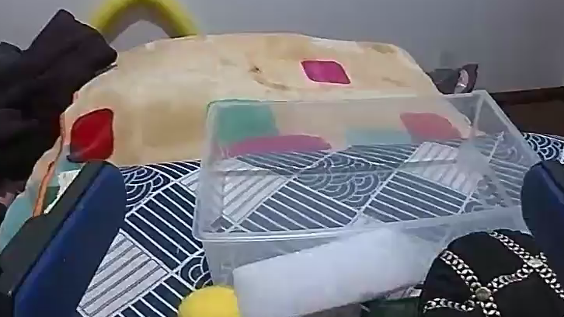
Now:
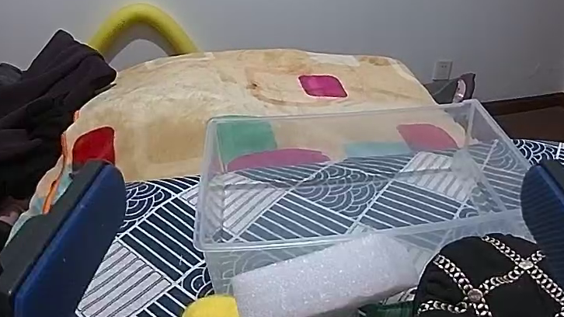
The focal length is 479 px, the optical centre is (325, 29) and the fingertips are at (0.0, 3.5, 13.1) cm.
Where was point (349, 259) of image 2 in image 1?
[353, 254]
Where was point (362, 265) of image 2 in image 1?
[367, 259]
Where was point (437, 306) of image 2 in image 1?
[444, 304]
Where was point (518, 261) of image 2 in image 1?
[527, 259]
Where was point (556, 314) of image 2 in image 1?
out of view
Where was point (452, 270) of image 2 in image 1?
[460, 267]
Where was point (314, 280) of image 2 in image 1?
[317, 274]
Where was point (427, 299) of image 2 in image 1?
[434, 296]
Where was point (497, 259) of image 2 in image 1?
[505, 256]
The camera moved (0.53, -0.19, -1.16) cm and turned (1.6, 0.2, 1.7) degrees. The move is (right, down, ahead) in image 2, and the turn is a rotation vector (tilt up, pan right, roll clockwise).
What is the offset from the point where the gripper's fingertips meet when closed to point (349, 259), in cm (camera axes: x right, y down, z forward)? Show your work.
Match in image 1: (353, 254)
Lens distortion: too large to triangulate
Depth by eye ≈ 20.5 cm
Right of the camera ≈ 1.1 cm
Down from the camera ≈ 10.8 cm
From the fingertips = (right, down, depth) - fingertips = (1.1, 10.8, 20.5) - (0.0, 3.5, 13.1) = (1.1, 7.3, 7.4) cm
Between the fingers? no
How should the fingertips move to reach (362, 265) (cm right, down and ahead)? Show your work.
Match in image 1: (367, 259)
Lens distortion: too large to triangulate
Depth by eye ≈ 20.2 cm
Right of the camera ≈ 1.7 cm
Down from the camera ≈ 10.9 cm
From the fingertips = (right, down, depth) - fingertips = (1.7, 10.9, 20.2) - (0.0, 3.5, 13.1) = (1.7, 7.4, 7.1) cm
Between the fingers? no
